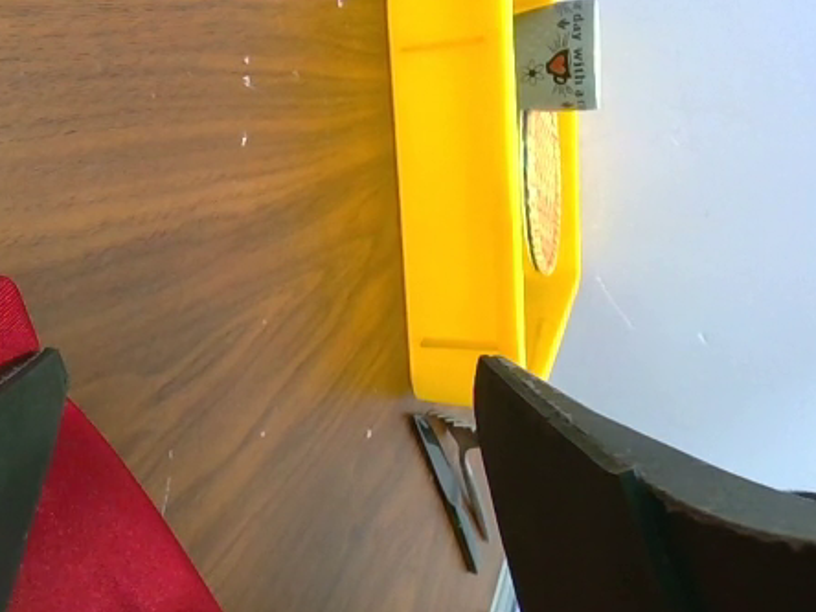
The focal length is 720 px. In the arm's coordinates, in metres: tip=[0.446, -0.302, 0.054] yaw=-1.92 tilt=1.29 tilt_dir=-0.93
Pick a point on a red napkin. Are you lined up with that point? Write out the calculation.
Red napkin: at (111, 607)
Where the gripper would land if lowered vertically: (98, 365)
Gap right in the image: about 0.003 m
Gap up in the image: about -0.056 m
Image right, in the arm's axes = (cos(yaw), sin(yaw)) = (cos(-1.92), sin(-1.92)) = (-0.342, -0.940)
Image up, in the arm's axes = (-sin(yaw), cos(yaw)) = (0.940, -0.342)
Move = gap right * image right + gap up * image up = 0.003 * (-0.342, -0.940) + (-0.056) * (0.940, -0.342) = (-0.054, 0.016) m
Target = tip + move = (0.446, -0.302) + (-0.054, 0.016) = (0.392, -0.286) m
Distance to move = sqrt((-0.054)^2 + 0.016^2) = 0.056 m
Lined up (within 0.02 m)? 0.056 >= 0.02, so no
